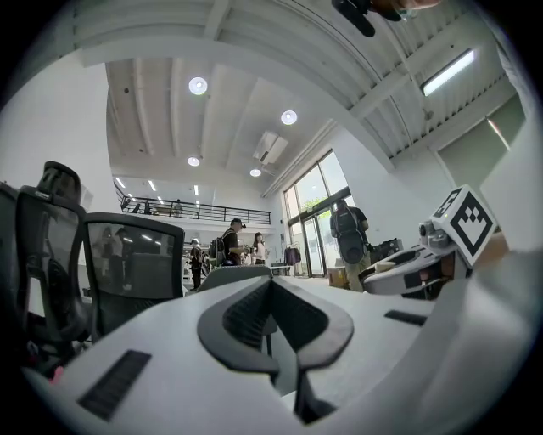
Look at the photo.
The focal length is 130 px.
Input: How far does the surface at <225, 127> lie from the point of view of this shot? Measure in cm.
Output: approx. 441.6 centimetres
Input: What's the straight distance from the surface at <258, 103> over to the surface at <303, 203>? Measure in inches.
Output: approx. 174.1 inches
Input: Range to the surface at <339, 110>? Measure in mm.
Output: approx. 1205 millimetres
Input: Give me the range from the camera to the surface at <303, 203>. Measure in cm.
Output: approx. 571.3 centimetres
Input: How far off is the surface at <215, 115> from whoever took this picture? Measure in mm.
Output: approx. 3876 millimetres
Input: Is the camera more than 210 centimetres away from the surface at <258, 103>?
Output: yes
